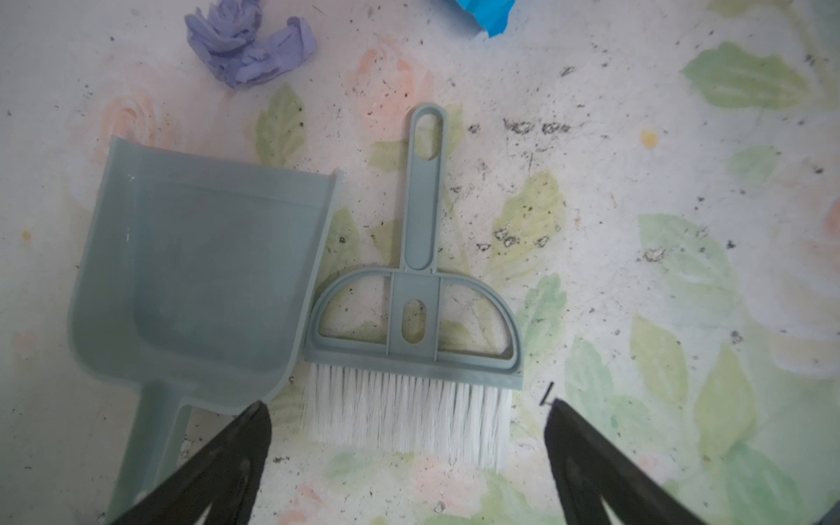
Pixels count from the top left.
Question: Scanning this image right to left, as in Arabic, would you reach the lilac scrap at (243, 61) before or after the centre?
Answer: after

Question: If you cropped rows off the bottom of the photo one at a time, which of the dustpan at (208, 232) or the lilac scrap at (243, 61) would disappear first?
Answer: the dustpan

